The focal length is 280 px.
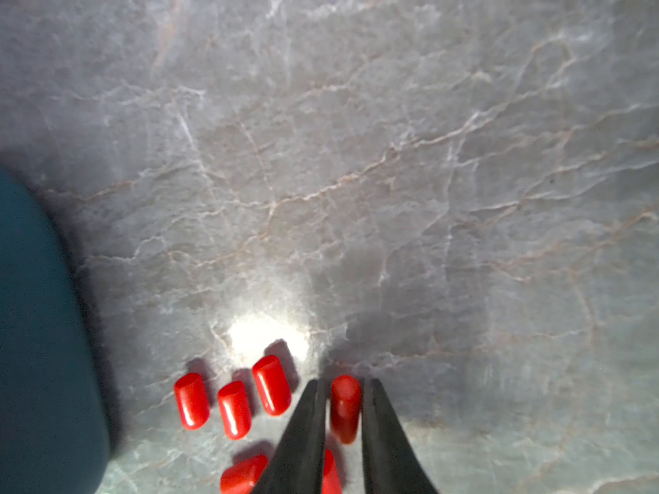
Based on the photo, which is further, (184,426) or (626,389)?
(184,426)

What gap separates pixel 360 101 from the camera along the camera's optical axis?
0.078m

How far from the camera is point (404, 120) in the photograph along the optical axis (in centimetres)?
7.7

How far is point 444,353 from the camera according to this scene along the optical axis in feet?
0.291

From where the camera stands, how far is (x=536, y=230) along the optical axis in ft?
0.250

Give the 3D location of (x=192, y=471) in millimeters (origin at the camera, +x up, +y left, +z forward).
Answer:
(-88, 57, 120)

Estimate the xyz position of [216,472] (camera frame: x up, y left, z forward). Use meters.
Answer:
(-0.086, 0.046, 0.118)

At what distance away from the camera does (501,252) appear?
79 millimetres

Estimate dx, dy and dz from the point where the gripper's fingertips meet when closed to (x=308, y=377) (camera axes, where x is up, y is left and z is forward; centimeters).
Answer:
(0.6, 1.1, 0.4)

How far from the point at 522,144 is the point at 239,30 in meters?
0.085

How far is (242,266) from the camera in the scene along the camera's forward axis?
9.5 centimetres

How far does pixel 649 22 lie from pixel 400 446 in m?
0.113

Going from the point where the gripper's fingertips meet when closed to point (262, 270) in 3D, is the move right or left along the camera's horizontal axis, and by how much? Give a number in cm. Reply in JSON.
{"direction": "left", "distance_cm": 2.6}

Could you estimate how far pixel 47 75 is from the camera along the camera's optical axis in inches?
3.74

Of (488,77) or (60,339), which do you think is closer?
(488,77)

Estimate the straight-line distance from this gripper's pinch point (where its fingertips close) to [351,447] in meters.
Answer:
0.021

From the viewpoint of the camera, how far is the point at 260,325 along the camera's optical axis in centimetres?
9.9

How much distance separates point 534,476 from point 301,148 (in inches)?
4.98

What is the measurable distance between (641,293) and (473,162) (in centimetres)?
5.9

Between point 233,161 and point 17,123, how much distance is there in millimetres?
81

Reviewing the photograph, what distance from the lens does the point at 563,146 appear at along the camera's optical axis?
0.232ft

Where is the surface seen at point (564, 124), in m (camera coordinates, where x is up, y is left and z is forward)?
(0.030, -0.062, 0.070)

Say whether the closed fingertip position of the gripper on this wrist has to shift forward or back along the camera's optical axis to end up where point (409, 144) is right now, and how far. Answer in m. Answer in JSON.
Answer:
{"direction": "back", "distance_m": 0.018}

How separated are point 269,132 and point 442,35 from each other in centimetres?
5.3
